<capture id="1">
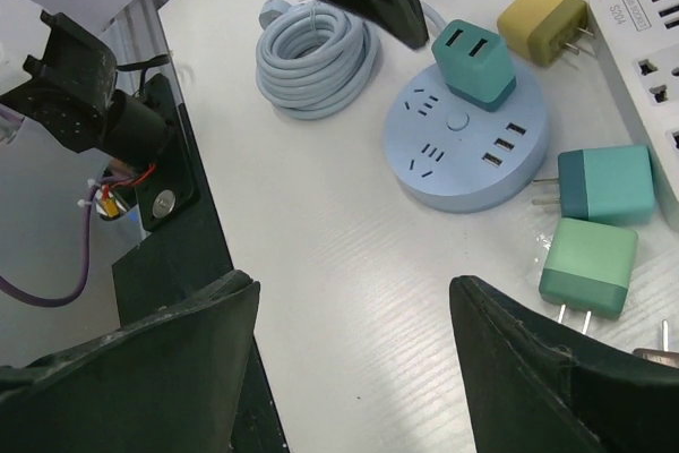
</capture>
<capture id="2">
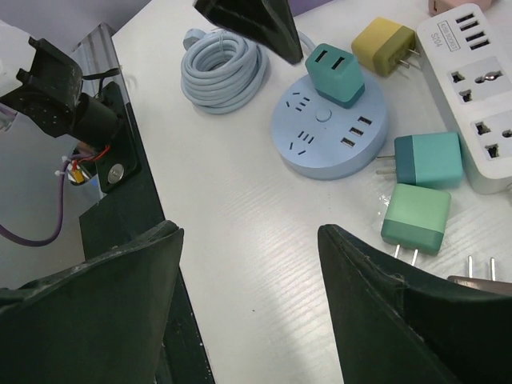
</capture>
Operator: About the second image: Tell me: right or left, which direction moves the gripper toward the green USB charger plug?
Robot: right
